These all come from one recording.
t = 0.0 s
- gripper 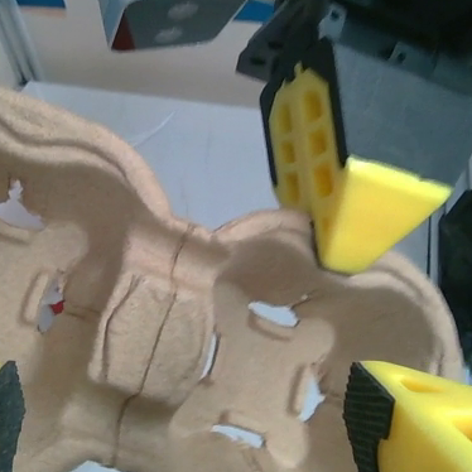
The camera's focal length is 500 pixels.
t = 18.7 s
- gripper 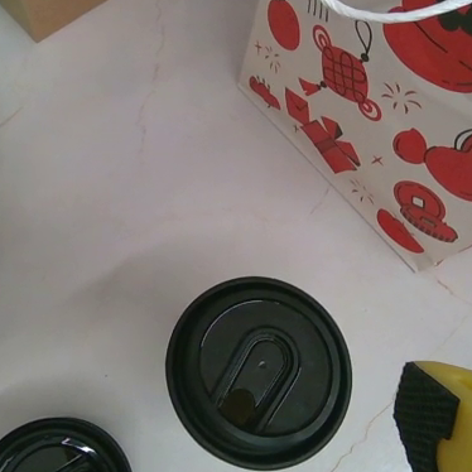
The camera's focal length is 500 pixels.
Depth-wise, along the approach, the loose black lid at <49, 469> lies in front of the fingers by 0.11 m.
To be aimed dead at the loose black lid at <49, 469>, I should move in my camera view down.
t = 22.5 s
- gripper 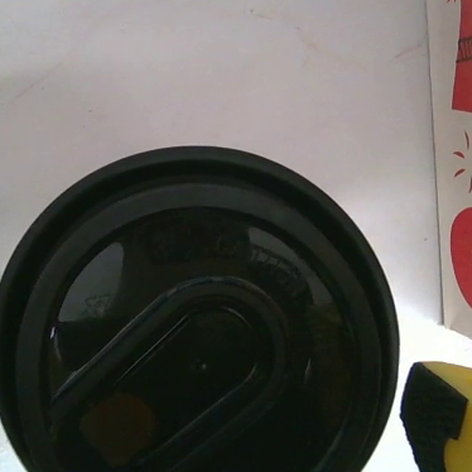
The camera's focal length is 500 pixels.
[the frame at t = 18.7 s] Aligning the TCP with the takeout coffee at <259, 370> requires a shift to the right.
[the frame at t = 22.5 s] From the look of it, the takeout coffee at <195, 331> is 0.10 m from the camera.
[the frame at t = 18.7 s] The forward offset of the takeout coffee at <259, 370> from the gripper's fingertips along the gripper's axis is 0.10 m.
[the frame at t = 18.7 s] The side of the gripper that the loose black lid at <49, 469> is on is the left.
